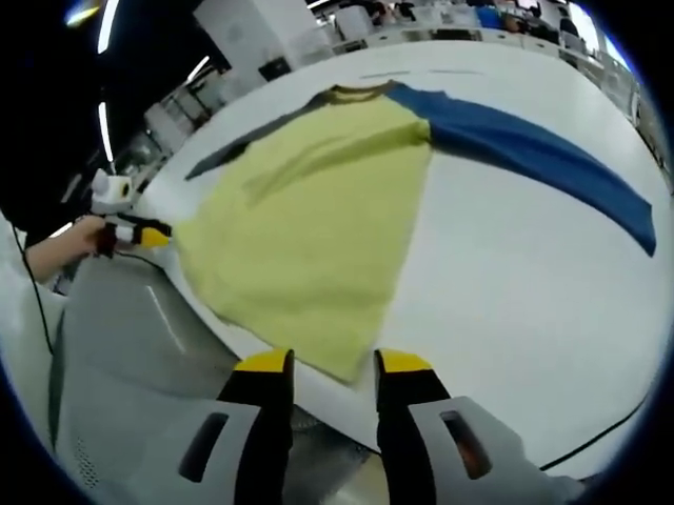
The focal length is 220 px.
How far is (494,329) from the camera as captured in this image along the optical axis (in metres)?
0.097

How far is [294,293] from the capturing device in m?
0.166

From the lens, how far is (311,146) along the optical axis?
0.279 metres

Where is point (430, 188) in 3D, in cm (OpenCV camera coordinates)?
(7.9, -5.3, 16.6)

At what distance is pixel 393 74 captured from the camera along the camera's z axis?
1.204 feet

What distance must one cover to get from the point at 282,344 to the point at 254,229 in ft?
0.437

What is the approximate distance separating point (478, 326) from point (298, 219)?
17.3 centimetres

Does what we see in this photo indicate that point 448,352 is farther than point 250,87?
No

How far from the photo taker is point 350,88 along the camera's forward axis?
33.7cm

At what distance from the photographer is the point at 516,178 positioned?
13.5 cm

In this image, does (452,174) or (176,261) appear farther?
(176,261)

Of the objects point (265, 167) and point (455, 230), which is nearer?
point (455, 230)

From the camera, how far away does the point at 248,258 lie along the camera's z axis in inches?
8.30

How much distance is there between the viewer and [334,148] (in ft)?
0.795

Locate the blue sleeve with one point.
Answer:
(527, 158)

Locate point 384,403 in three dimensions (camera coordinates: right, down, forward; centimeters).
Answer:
(2.0, 5.7, 6.9)

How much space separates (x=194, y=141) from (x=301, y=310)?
55.77 inches

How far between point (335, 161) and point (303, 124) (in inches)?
6.71
